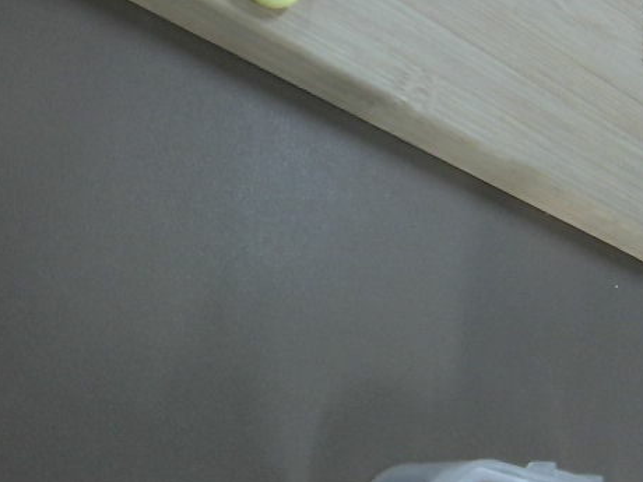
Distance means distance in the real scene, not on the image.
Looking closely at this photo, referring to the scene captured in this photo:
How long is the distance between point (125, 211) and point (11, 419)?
0.202 feet

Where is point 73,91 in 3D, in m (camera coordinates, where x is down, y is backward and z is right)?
(-0.043, -0.184, -0.071)

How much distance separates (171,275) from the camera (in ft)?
0.602

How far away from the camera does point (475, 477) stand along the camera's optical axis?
0.593 ft

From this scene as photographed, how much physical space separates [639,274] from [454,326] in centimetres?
10.9

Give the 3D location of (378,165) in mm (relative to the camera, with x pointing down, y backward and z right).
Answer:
(-27, -231, 20)

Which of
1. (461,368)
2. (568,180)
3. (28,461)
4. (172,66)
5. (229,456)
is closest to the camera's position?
(28,461)

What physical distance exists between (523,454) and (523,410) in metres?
0.015

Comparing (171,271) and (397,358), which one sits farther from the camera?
(397,358)

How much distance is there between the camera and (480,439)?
0.722 feet

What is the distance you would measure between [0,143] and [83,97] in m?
0.027

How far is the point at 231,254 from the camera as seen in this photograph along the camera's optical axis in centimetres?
19.4

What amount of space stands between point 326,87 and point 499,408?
4.96 inches

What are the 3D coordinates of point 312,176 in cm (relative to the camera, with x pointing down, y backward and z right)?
(-2.1, -21.6, -0.3)

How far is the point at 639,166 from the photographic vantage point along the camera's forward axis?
278 mm

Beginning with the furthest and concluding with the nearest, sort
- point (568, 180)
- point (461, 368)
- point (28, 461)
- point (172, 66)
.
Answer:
point (568, 180) → point (461, 368) → point (172, 66) → point (28, 461)

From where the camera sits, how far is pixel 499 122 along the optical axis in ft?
0.797

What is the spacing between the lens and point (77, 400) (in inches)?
6.41

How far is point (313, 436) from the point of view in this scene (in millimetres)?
191

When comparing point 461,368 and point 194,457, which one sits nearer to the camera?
point 194,457

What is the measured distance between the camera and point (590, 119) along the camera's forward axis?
27.0 cm

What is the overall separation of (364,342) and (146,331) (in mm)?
70
